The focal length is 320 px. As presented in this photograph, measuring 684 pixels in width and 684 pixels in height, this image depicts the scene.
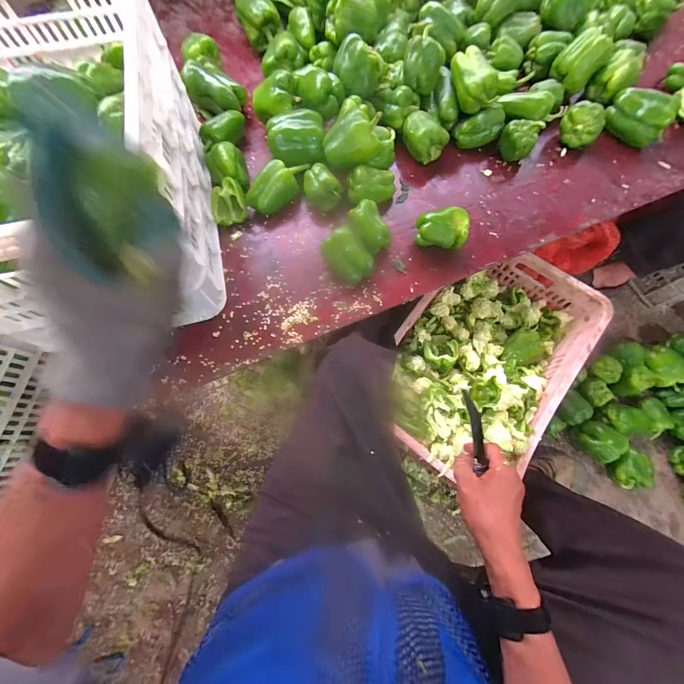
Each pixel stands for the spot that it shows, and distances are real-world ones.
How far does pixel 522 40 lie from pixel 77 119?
96.6cm

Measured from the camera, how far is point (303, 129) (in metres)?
0.625

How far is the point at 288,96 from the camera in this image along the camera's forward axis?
671mm

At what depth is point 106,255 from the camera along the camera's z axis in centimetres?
19.5

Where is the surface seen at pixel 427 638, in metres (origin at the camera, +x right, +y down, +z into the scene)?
(0.089, 0.309, 0.332)

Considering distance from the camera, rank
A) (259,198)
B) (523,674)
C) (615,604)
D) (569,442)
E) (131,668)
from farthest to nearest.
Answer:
1. (569,442)
2. (131,668)
3. (259,198)
4. (615,604)
5. (523,674)

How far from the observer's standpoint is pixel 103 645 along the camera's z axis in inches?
28.76

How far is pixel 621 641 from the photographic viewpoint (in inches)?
13.94

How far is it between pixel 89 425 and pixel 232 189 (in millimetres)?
546

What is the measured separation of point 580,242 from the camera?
85.8cm

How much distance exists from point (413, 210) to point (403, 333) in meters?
0.264

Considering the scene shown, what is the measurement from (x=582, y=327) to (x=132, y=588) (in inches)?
49.39

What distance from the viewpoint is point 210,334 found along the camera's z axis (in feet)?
1.913

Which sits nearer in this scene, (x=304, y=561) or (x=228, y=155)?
(x=304, y=561)

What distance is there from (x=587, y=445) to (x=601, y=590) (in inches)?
20.73

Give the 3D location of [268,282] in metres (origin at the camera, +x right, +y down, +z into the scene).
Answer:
(-0.141, -0.115, 0.616)

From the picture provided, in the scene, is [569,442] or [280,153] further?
[569,442]

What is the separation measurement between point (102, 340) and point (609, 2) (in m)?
1.335

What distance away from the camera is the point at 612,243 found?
820 millimetres

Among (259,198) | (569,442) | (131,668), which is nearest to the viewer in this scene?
(259,198)

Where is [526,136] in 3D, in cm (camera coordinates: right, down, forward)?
(39.0, -43.3, 67.3)

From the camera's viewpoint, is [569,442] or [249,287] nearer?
[249,287]

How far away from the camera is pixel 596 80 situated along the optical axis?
29.81 inches
